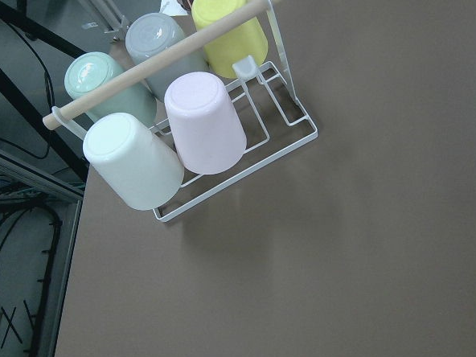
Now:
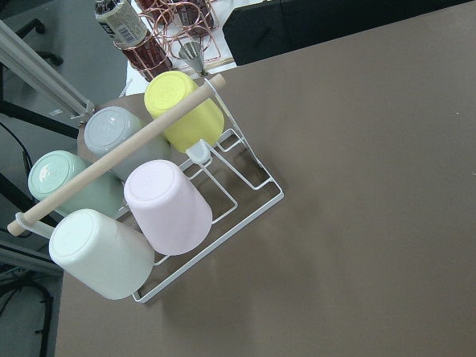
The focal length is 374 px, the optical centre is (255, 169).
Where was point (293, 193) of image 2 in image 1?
[327, 134]
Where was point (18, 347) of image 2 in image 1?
[25, 263]
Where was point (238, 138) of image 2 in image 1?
[276, 72]
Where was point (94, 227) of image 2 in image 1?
[131, 130]
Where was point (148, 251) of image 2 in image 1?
[179, 167]
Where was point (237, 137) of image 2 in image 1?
[275, 71]
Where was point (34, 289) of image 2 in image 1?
[44, 211]
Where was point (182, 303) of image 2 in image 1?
[203, 227]
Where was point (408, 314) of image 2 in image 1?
[431, 265]
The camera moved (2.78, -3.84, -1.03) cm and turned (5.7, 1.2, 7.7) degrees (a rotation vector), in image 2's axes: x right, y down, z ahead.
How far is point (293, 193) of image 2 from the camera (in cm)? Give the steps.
Same point in image 1: (327, 134)
Lens distortion: small
With the camera's turn undone = (327, 134) rotated by (-5.7, -1.2, -7.7) degrees = (316, 163)
Shift in y = 163 - 193 = -30 px
Pixels from centre = 163 - 169 = -6 px
Depth = (focal length * move down - pixels from centre * move ahead) / shift = (374 * (-3.84) - (-6) * (-1.03)) / (-30) = (-1436.16 - 6.18) / (-30) = -1442.34 / (-30) = 48.1 cm
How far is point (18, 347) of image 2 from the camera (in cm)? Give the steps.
Same point in image 1: (25, 263)
Lens distortion: small
With the camera's turn undone = (25, 263) rotated by (-5.7, -1.2, -7.7) degrees = (24, 338)
Shift in y = 338 - 347 = -9 px, too small to triangulate
Depth: about 127.8 cm
